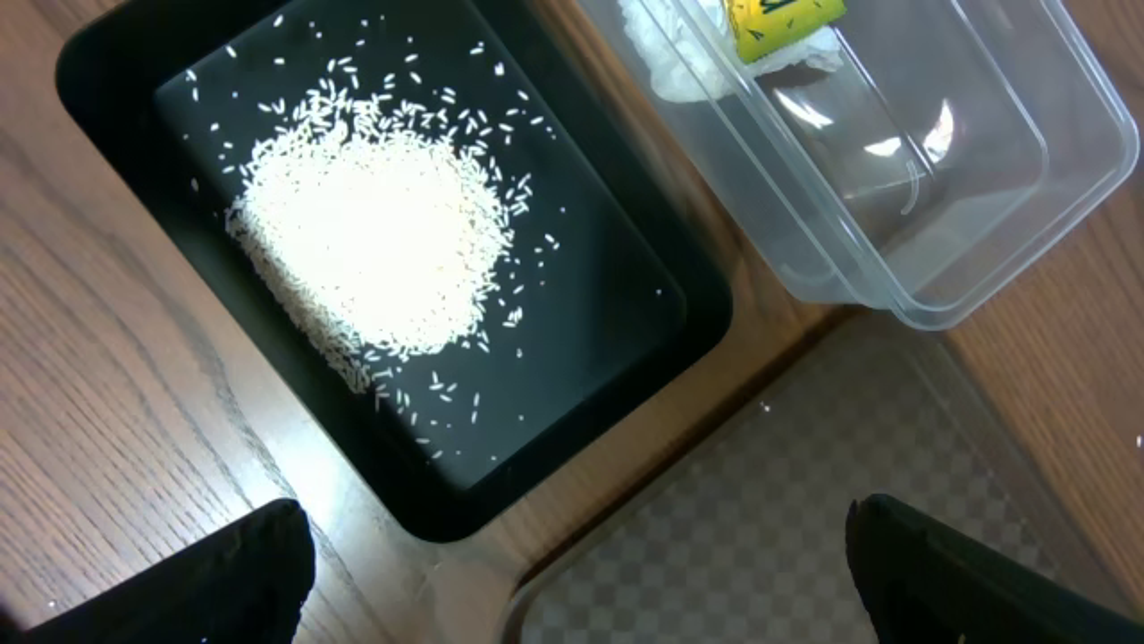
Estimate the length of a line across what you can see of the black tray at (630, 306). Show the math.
True span ~ 20.4 cm
Edges: (236, 317), (561, 57)
Apparent span = sqrt((561 - 236)**2 + (317 - 57)**2) = 416 px
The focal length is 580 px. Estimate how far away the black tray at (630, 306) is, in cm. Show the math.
Distance from the camera = focal length * true span / apparent span = 580 * 20.4 / 416 = 28.4 cm
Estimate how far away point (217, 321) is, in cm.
28.2
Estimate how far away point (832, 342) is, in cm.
32.4
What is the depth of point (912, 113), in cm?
31.4
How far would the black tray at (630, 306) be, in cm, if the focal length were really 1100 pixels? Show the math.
Distance from the camera = focal length * true span / apparent span = 1100 * 20.4 / 416 = 53.9 cm
